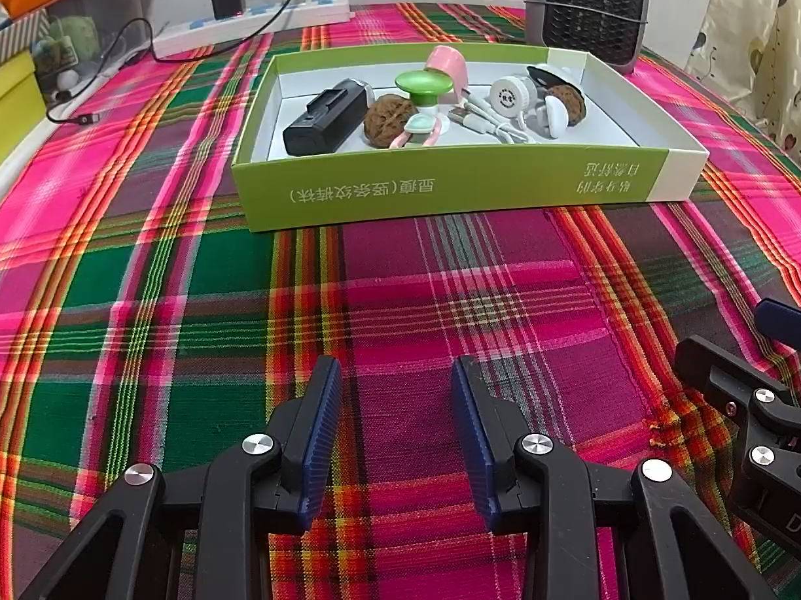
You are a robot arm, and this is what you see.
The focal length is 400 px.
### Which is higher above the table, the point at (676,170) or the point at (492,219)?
point at (676,170)

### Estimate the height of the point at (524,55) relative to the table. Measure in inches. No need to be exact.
1

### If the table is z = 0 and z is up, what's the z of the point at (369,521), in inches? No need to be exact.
0

